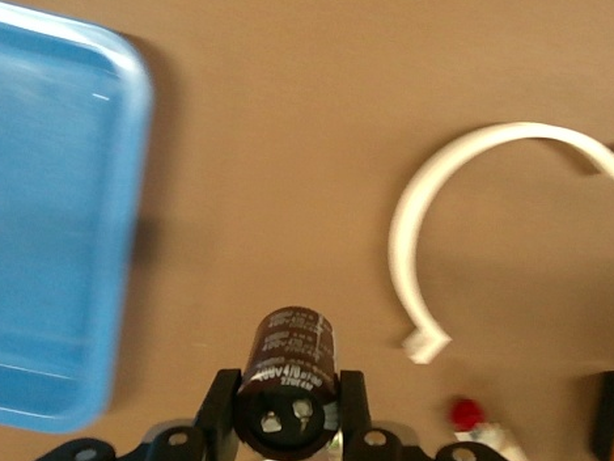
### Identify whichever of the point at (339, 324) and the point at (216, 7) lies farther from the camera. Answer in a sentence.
From the camera's viewpoint, the farther of the point at (339, 324) and the point at (216, 7) is the point at (339, 324).

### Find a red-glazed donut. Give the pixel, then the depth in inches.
I'd need a view that shows the red-glazed donut, and this one doesn't.

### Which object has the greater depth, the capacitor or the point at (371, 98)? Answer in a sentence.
Ranking the capacitor and the point at (371, 98) by depth, the farther comes out as the point at (371, 98).

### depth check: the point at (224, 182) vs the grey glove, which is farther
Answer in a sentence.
This image doesn't seem to have a grey glove in it.

